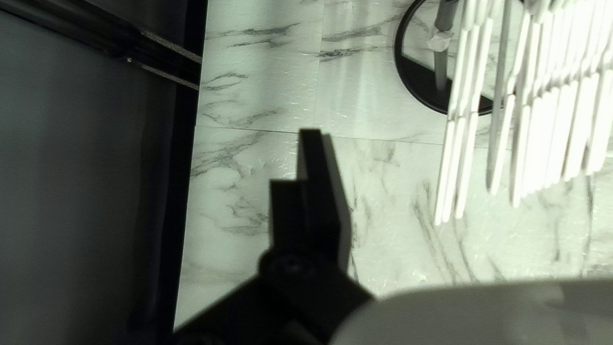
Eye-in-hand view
In the depth comparison of the spot at pixel (317,315) and the spot at pixel (217,125), the closer one is the spot at pixel (317,315).
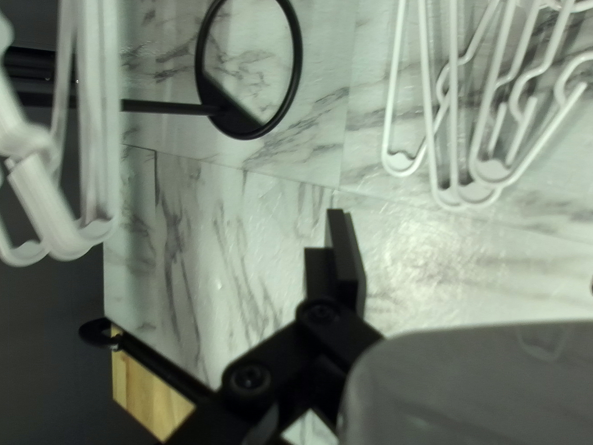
In the depth comparison of the spot at pixel (527,127) and the spot at pixel (348,372), the closer one is the spot at pixel (348,372).
